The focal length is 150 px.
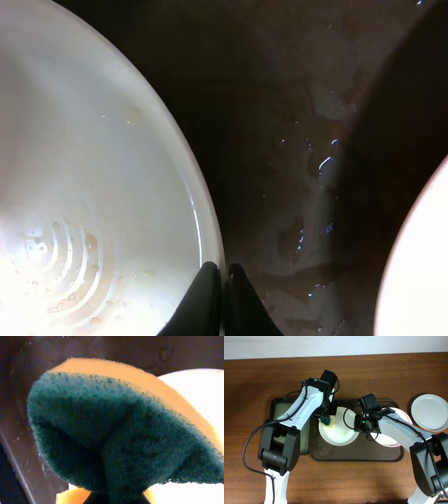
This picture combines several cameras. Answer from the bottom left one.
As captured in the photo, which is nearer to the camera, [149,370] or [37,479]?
[149,370]

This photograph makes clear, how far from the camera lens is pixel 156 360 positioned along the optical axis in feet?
0.36

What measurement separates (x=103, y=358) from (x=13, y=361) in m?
0.06

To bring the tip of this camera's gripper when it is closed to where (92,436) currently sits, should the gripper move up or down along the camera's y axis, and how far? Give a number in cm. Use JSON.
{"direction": "up", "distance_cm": 2.6}

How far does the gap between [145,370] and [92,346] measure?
0.137 feet

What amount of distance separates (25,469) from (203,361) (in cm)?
17.3

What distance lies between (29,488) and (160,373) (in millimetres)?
155

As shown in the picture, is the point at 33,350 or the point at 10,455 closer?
the point at 33,350

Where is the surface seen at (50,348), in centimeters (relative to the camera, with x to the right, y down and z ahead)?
(-4.2, -4.9, 10.5)

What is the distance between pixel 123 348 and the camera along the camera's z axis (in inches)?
4.17

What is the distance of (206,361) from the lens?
0.367 feet

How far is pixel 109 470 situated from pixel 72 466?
0.02 m

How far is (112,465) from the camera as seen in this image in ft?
0.23

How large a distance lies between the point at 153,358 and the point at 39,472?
13.7cm

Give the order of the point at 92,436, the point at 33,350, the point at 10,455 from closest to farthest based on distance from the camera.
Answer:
the point at 92,436 < the point at 33,350 < the point at 10,455

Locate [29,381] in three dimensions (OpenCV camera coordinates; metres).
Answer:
(-0.059, -0.028, 0.110)

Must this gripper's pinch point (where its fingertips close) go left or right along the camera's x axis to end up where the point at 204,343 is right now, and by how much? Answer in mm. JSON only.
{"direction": "right", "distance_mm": 65}

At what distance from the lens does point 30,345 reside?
10.2cm

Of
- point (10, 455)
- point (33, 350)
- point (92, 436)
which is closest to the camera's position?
point (92, 436)

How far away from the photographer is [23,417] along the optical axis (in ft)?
0.39

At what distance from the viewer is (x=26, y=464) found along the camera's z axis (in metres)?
0.14

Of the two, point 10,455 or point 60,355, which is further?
point 10,455

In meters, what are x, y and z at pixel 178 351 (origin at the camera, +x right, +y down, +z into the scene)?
(0.049, -0.050, 0.109)

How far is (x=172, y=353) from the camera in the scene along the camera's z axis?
0.11m

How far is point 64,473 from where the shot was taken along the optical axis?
7.8 centimetres

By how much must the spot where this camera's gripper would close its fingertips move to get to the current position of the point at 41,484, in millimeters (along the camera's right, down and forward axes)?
(-69, 27, 49)

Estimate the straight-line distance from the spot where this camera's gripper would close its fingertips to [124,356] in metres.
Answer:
0.08
